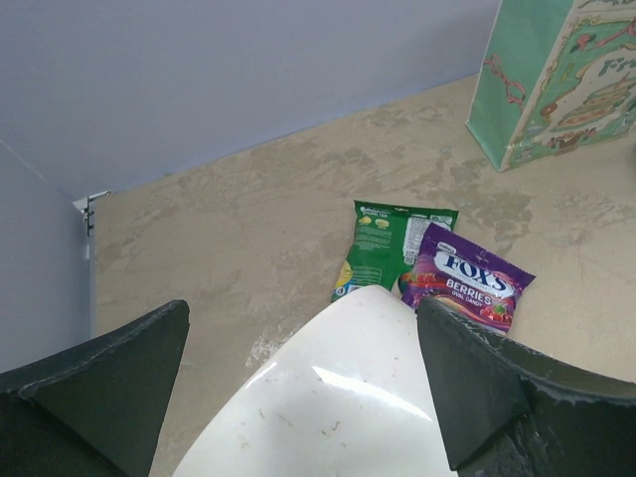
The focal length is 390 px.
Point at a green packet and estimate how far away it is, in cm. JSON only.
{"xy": [390, 231], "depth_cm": 50.8}
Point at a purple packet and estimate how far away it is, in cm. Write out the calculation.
Pixel: (467, 277)
Endpoints: (415, 261), (514, 310)
Apparent span = sqrt((514 - 415)**2 + (310 - 261)**2) = 110 px
Physical span ~ 12.2 cm
Depth = focal length * physical span / apparent span = 390 * 12.2 / 110 = 43.3 cm
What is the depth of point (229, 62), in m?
0.546
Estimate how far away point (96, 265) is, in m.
0.570
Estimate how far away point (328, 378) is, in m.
0.206
